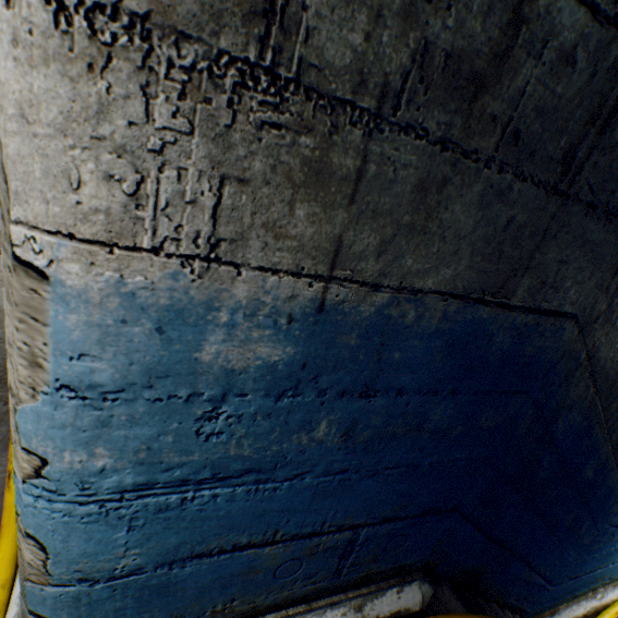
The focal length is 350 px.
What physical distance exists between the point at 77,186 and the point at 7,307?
332mm

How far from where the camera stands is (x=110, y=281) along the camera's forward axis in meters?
0.64

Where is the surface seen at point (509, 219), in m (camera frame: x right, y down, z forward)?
(0.53, -0.24, 0.94)

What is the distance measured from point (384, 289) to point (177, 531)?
91 cm

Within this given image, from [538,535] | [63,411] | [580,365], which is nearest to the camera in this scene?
[63,411]

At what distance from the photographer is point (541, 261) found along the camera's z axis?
106cm

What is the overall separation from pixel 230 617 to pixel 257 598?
0.12 m

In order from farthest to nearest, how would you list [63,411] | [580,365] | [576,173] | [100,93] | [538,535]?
1. [538,535]
2. [580,365]
3. [576,173]
4. [63,411]
5. [100,93]

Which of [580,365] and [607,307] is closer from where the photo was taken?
[607,307]

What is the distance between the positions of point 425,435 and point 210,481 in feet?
2.43

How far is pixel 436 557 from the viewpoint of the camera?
175 cm

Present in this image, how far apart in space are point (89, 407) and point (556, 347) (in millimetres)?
1482

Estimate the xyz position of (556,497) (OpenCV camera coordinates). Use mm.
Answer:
(1368, 1045, 1969)

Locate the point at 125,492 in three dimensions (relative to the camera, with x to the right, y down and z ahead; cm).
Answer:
(-47, 47, 87)

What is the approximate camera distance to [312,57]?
61cm

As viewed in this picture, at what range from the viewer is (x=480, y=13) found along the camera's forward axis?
2.20 feet

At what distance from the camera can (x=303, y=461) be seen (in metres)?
1.07

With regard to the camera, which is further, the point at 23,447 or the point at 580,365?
the point at 580,365

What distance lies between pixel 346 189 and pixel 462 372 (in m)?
0.76

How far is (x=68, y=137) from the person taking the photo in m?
0.54

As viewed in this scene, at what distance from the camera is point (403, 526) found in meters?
1.48

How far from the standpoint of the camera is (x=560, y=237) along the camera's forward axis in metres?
1.04

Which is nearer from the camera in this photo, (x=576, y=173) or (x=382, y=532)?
(x=576, y=173)
